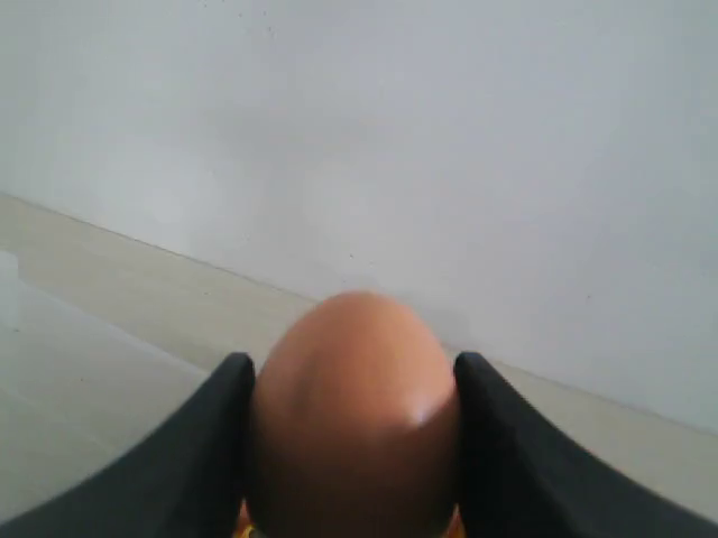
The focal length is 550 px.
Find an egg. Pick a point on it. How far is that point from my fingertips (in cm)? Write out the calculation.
Where the fingertips would meet: at (354, 393), depth: about 12.0 cm
Egg: at (352, 447), depth: about 9.0 cm
Ahead = object depth - fingertip depth = 9.0 - 12.0 = -3.0 cm
Right of the fingertips: about 0.0 cm
Down from the fingertips: about 0.1 cm
Distance = sqrt(ahead^2 + right^2 + down^2) = sqrt((-3.0)^2 + 0.0^2 + 0.1^2) = 3.0 cm
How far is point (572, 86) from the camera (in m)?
0.44
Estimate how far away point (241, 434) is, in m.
0.10
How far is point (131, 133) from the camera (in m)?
0.60
